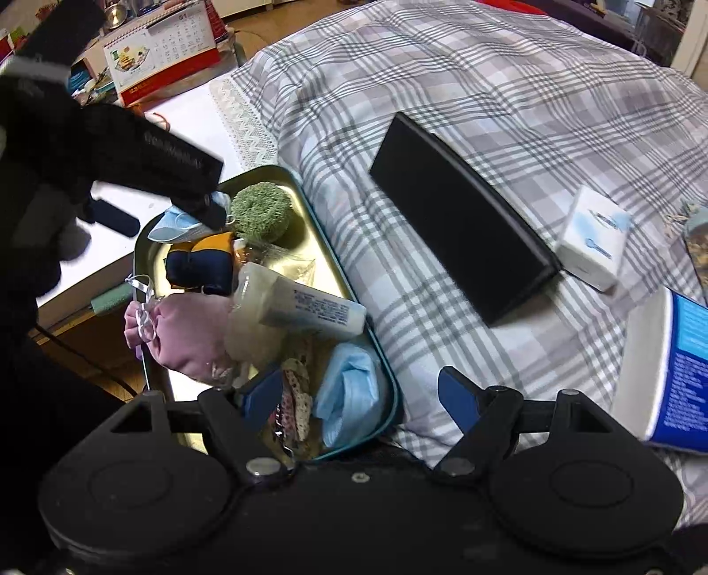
the point at (183,260) depth (from camera) (inches): 10.9
the point at (283,570) depth (from camera) (inches): 1.3
the point at (390,192) depth (from camera) (inches): 9.9
the point at (479,299) depth (from camera) (inches): 8.1
the point at (435,189) depth (from camera) (inches): 8.4
the point at (375,111) depth (from camera) (inches): 12.0
lens-to-point at (238,435) distance (inches): 2.6
